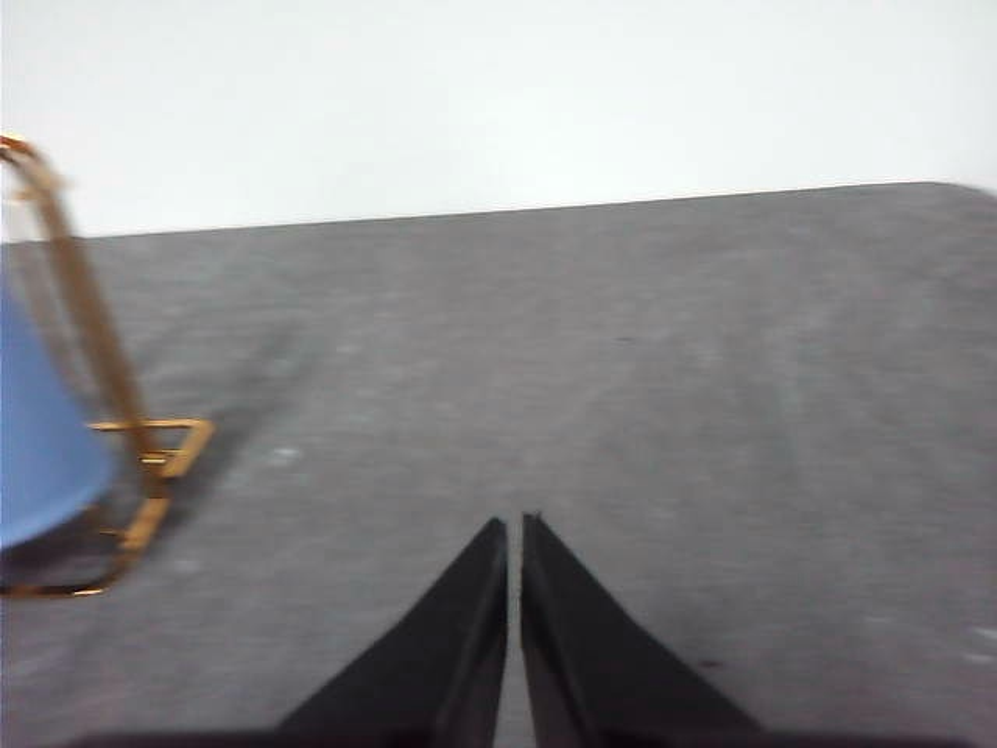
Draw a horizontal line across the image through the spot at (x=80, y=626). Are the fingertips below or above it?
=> Above
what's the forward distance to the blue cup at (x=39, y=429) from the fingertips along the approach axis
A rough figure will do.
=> 14 cm
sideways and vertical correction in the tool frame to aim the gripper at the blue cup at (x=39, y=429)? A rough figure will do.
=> Left 18 cm, down 4 cm
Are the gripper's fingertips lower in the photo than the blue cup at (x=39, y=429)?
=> Yes
